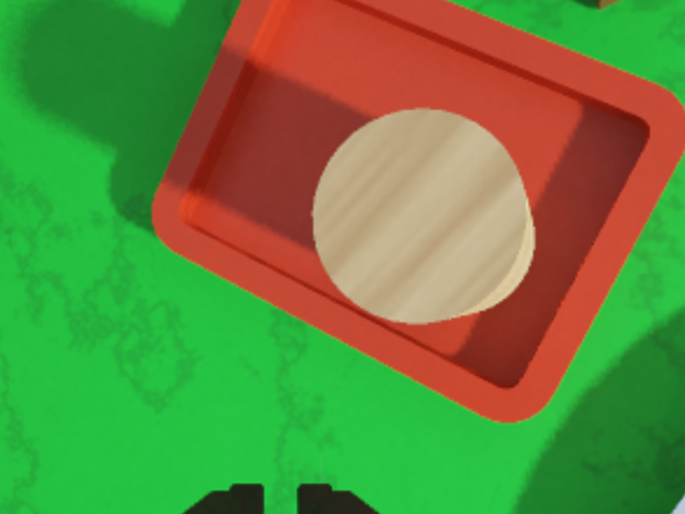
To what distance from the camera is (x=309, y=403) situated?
22.0 centimetres

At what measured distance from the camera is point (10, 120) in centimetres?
24.6

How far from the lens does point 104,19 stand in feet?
0.79

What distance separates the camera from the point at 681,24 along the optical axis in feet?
0.67

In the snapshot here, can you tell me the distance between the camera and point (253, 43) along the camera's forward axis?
215mm

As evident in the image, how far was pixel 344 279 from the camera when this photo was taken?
14.9cm

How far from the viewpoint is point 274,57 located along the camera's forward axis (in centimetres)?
22.4

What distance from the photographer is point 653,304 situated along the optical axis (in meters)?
0.20
